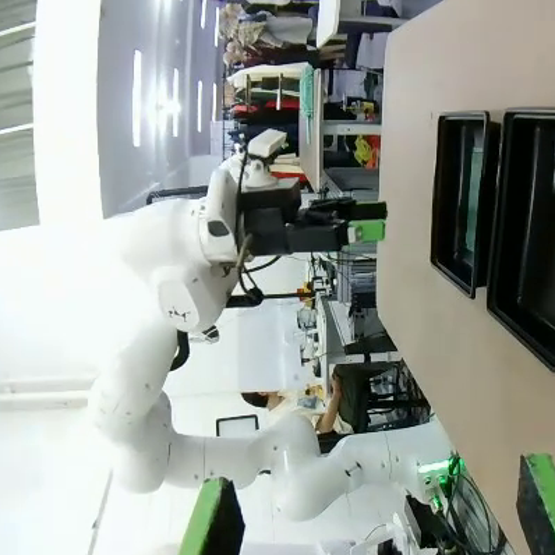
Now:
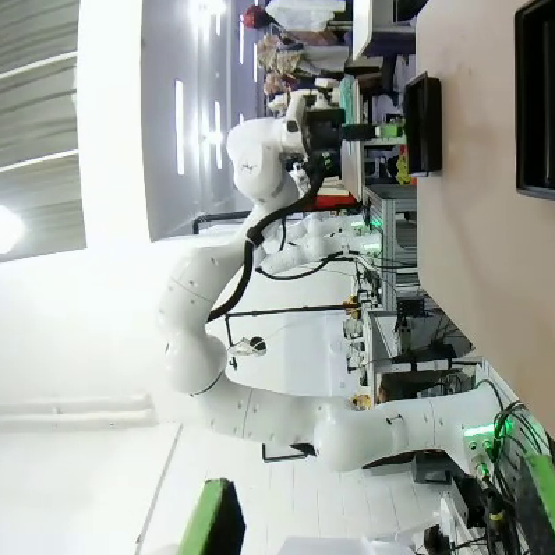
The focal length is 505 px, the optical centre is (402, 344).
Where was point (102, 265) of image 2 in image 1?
[55, 242]
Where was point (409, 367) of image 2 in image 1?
[362, 358]
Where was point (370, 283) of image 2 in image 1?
[325, 271]
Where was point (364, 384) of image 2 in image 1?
[318, 375]
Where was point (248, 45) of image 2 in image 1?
[211, 9]
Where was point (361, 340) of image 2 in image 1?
[315, 332]
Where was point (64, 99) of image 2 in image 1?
[21, 71]
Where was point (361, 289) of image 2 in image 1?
[316, 276]
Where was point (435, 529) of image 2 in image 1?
[389, 543]
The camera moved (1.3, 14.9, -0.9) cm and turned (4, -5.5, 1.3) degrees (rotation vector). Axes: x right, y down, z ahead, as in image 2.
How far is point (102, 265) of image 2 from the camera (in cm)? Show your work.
In image 1: (55, 242)
Lens distortion: too large to triangulate
Depth by eye ≈ 385.3 cm
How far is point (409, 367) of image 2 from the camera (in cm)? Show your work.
In image 1: (362, 358)
Lens distortion: small
With the camera's turn undone = (362, 358) rotated by (-4, 5.5, -1.3) degrees = (411, 394)
Shift in y = 394 - 367 = 27 px
Pixels from centre = 394 - 344 = 50 px
Depth = (focal length × move down - pixels from centre × move ahead) / shift = (505 × 14.9 - 50 × (-0.9)) / 27 = (7524.5 - (-45)) / 27 = 7569.5 / 27 = 280.4 cm
